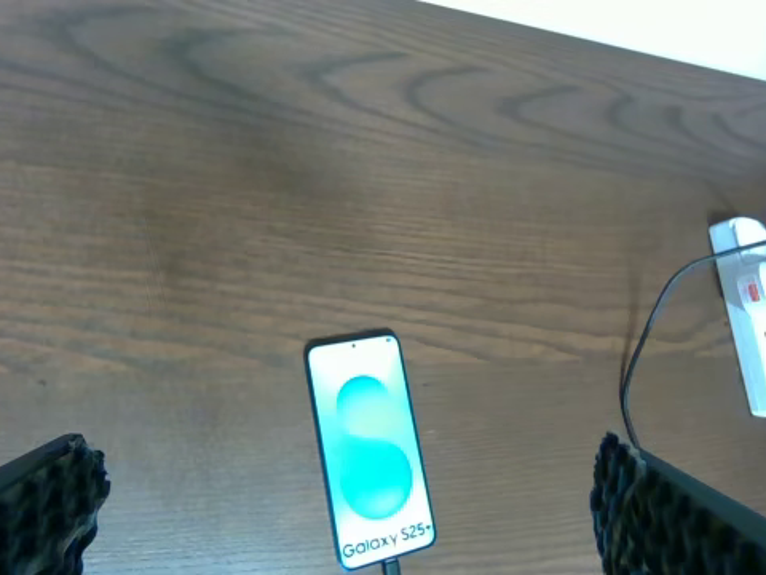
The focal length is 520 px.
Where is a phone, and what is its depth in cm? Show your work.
Location: (369, 444)
Edges: (321, 456), (418, 440)
Span in pixels = √((418 - 321)² + (456 - 440)²) = 98 px
Physical span ≈ 7.4 cm
Depth = focal length · physical span / span in pixels = 520 · 7.4 / 98 = 39.3 cm
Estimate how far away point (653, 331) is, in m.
0.50
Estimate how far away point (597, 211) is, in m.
0.52
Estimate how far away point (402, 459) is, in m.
0.38
